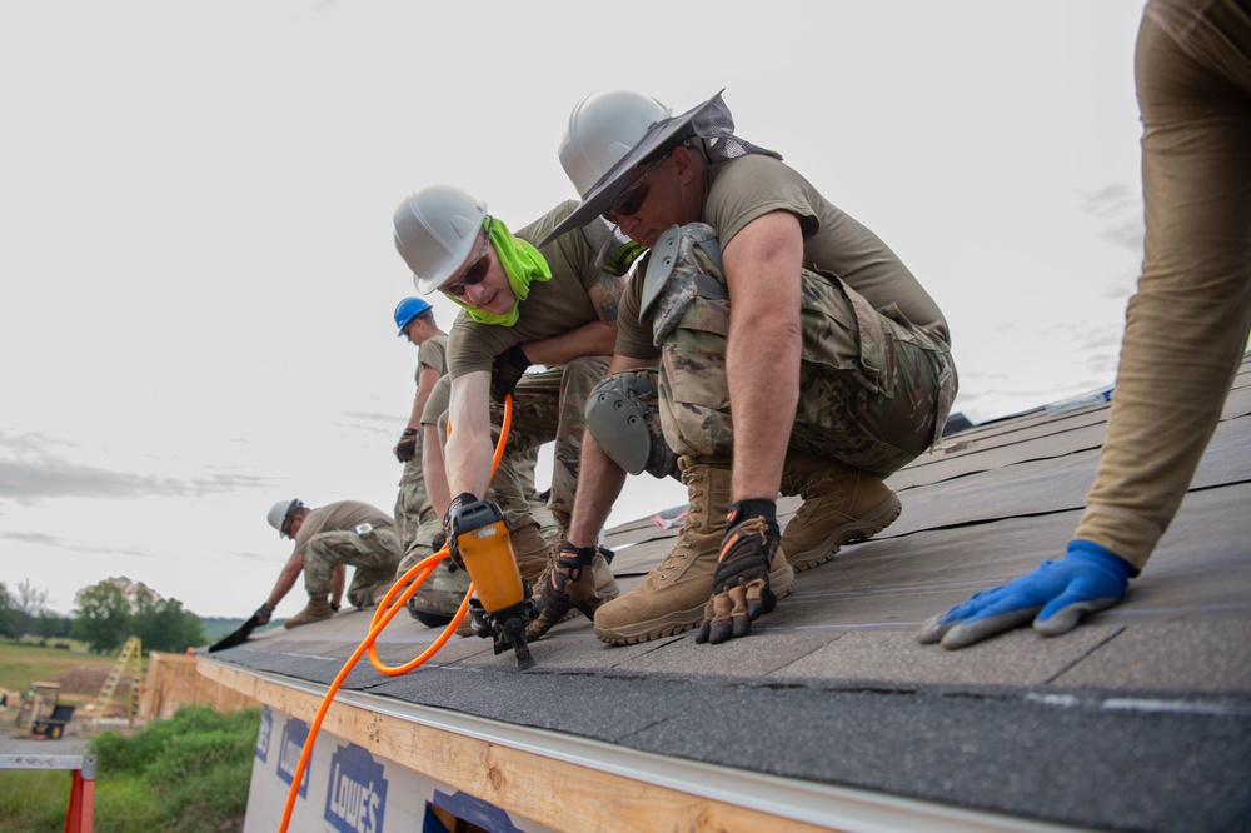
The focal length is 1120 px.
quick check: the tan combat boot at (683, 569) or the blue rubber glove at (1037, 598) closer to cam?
the blue rubber glove
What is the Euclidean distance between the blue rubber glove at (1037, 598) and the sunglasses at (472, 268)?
129 centimeters
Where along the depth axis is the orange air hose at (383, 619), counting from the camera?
196 centimeters
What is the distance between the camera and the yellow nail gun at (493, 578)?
161 centimeters
